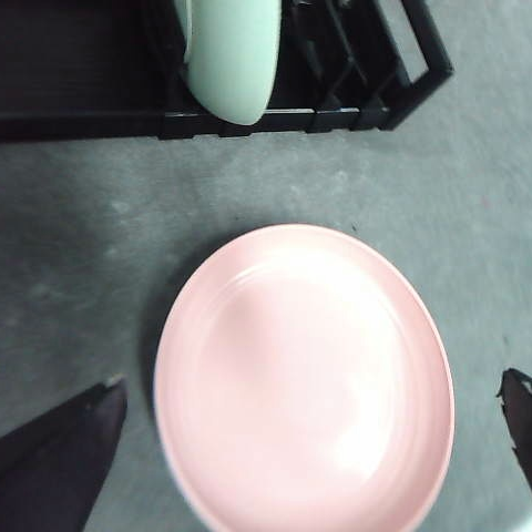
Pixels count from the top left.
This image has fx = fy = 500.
To avoid the black dish rack near <47, 69>, the gripper should sidestep right.
Carrying the pink plate near <305, 407> to the black dish rack near <47, 69> means a horizontal move to the left in the frame.
the on-screen vertical direction for getting the black dish rack near <47, 69> to the pink plate near <305, 407> is down
